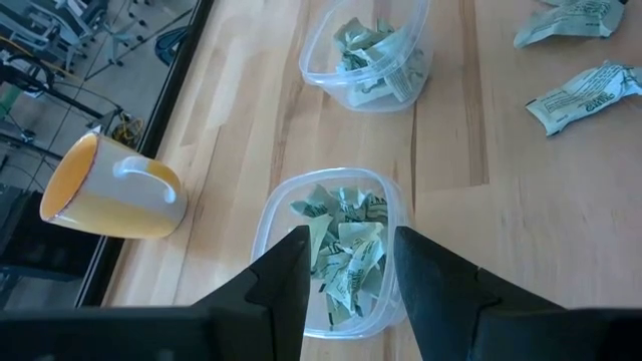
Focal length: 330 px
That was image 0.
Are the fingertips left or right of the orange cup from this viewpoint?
Right.
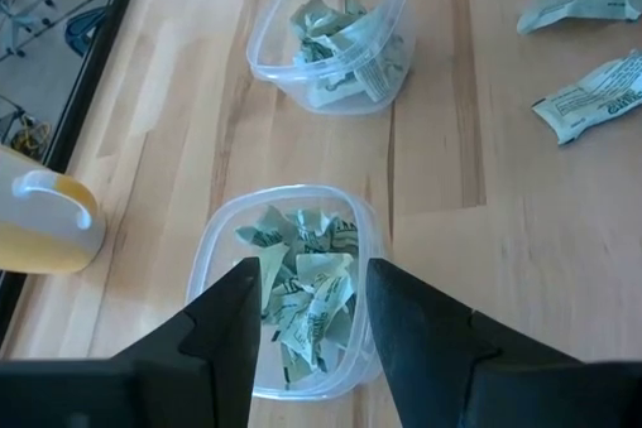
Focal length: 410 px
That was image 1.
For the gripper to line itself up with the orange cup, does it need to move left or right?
Left.
